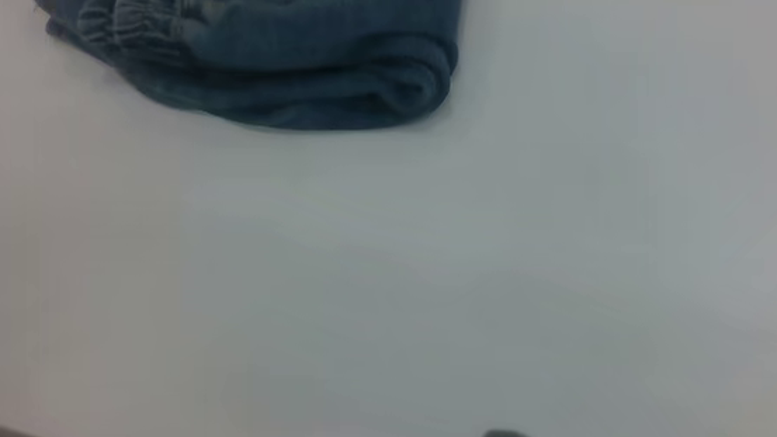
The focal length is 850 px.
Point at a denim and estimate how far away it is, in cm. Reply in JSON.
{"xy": [285, 21], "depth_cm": 52.9}
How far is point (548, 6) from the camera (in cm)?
59.2
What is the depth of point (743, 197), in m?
0.501
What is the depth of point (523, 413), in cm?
43.2
